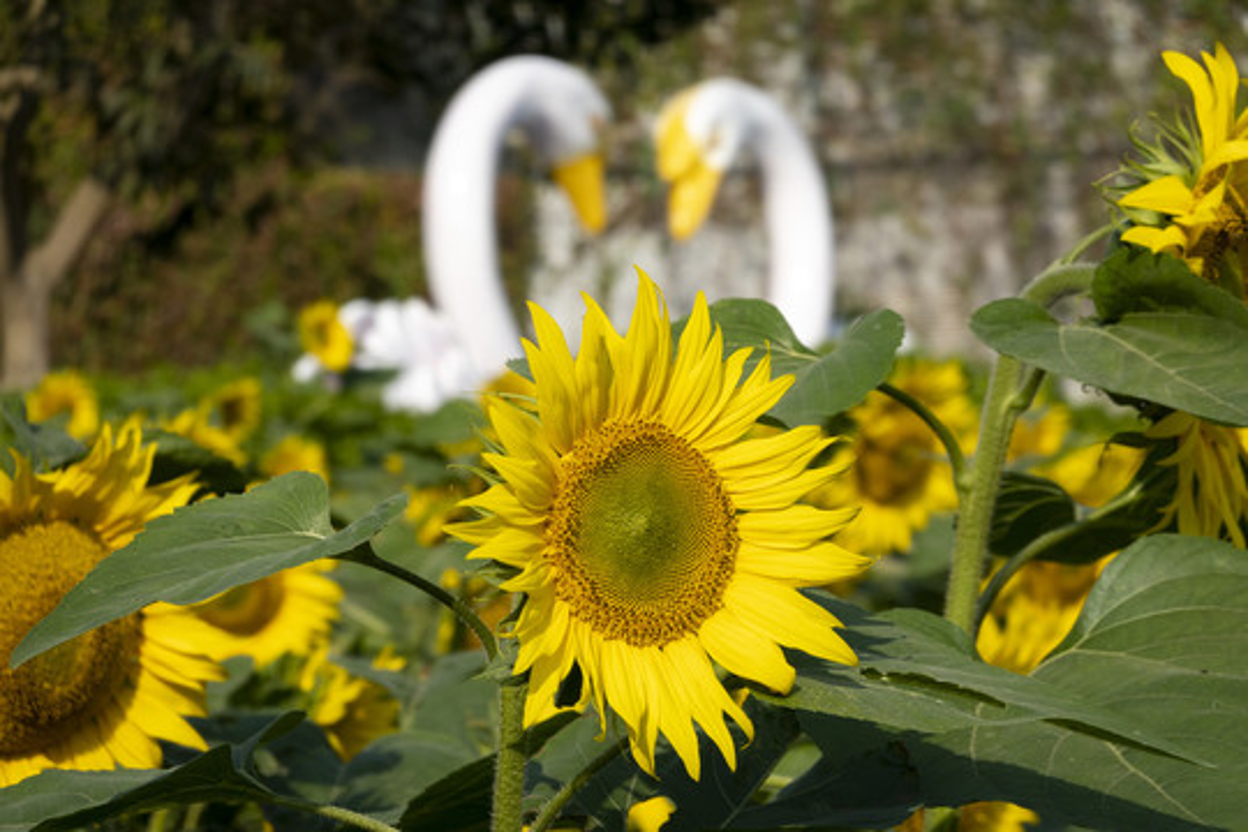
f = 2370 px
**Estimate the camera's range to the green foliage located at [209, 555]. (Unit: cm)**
85.8

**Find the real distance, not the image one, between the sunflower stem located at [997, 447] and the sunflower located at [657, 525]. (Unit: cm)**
22.1

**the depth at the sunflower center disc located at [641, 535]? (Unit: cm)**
90.1

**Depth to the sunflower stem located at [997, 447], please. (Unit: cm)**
105.7

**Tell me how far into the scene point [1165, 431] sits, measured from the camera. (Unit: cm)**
104.5

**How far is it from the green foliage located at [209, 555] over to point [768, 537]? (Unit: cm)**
21.5

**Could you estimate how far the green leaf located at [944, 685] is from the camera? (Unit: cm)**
83.4

